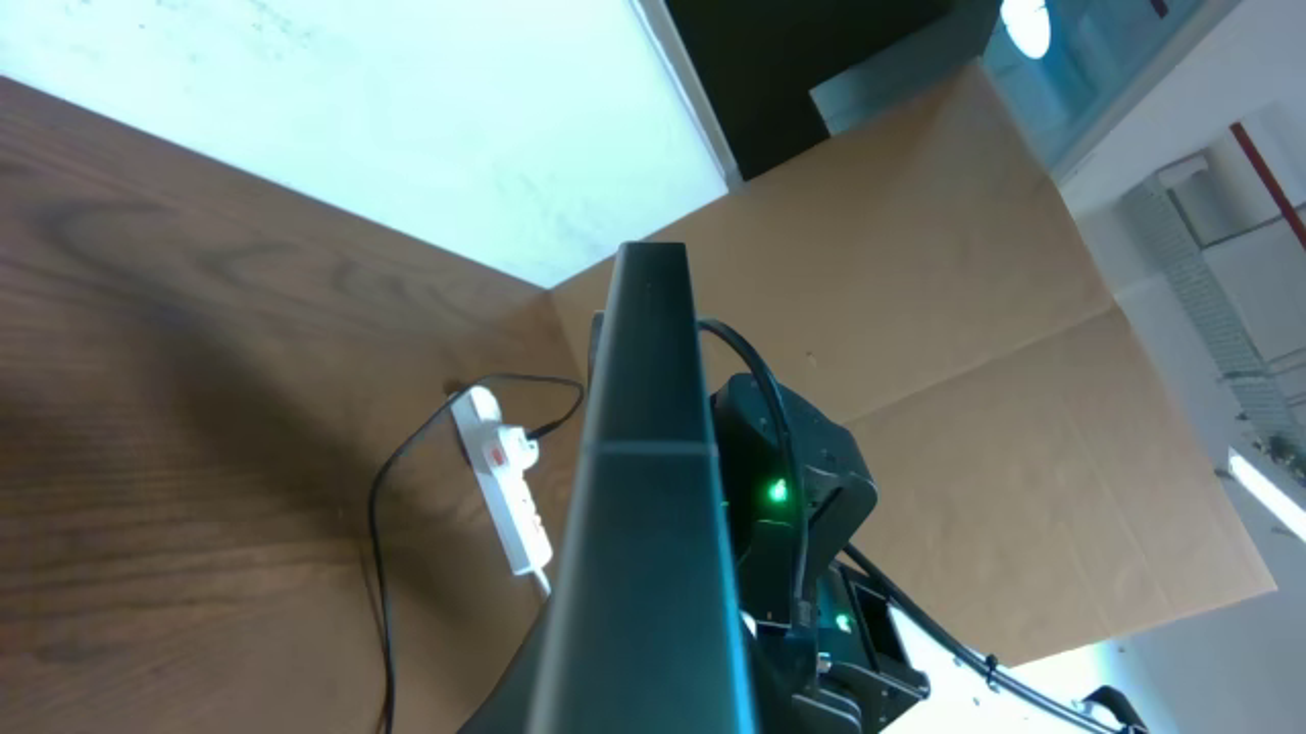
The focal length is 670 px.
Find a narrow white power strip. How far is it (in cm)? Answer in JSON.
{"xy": [500, 449], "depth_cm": 68.5}
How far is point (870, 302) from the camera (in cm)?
101.4
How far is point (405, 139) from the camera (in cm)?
62.4
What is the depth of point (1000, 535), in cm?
94.2
